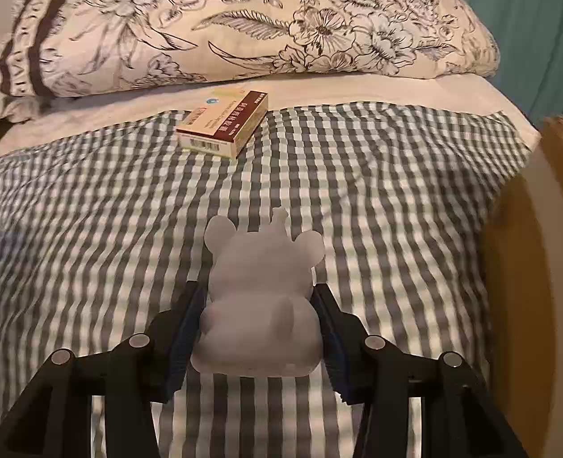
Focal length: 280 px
the checked bedsheet near (123, 194) z-depth = 26 cm
the red-and-cream medicine box camera distance = 27 cm
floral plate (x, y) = can't see any floral plate
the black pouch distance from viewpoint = no black pouch in this image
